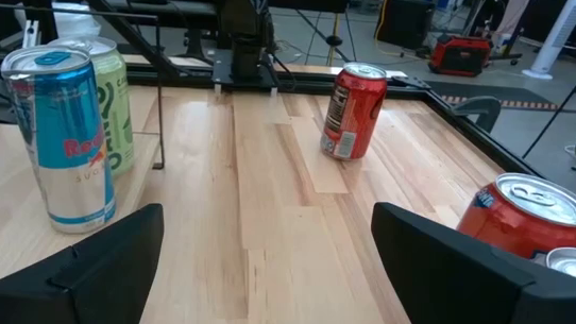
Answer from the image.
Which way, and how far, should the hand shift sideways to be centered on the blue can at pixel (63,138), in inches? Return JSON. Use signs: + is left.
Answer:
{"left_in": 4.9}
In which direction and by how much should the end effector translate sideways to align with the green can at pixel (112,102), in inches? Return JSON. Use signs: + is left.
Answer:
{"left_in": 4.7}
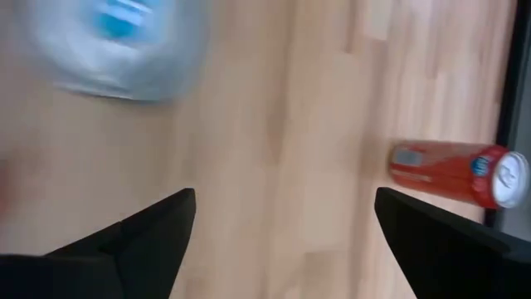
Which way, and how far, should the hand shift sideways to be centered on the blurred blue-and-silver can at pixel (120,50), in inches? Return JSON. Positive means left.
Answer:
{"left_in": 4.7}
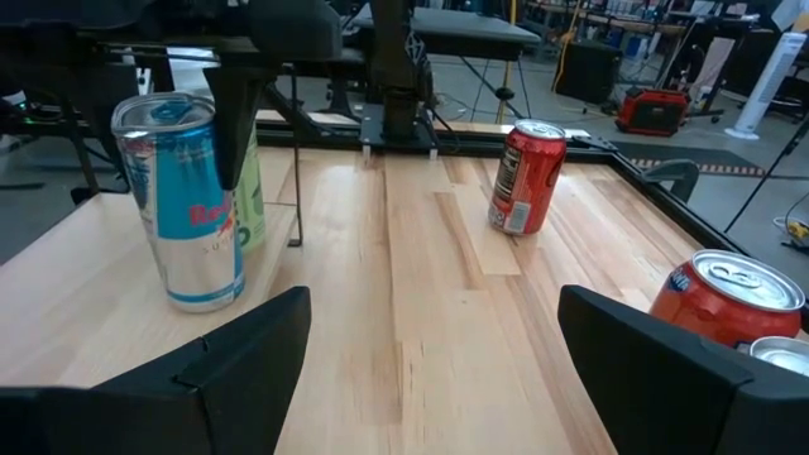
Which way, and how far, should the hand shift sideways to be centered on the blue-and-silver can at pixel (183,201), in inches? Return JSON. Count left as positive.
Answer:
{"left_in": 5.1}
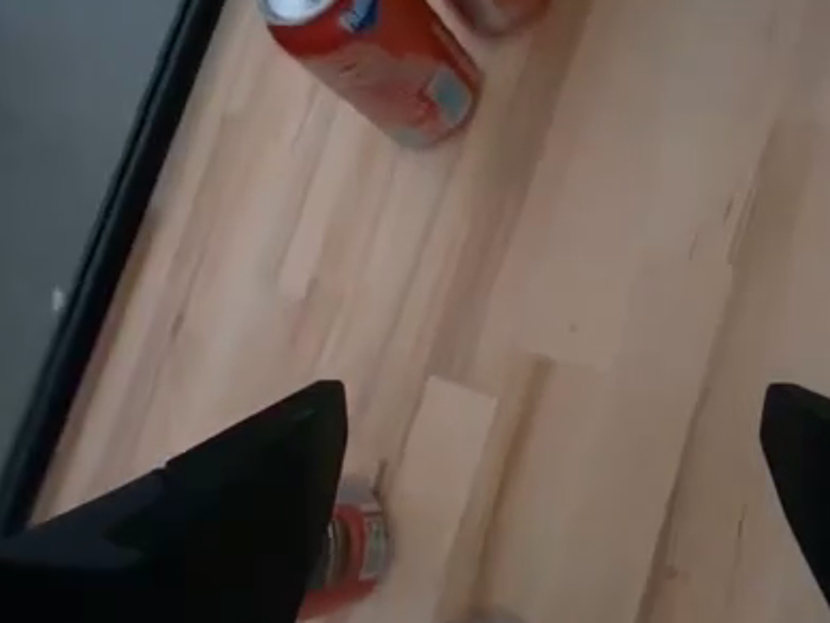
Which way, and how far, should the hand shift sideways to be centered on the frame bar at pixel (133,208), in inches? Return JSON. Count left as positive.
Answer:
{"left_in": 10.2}
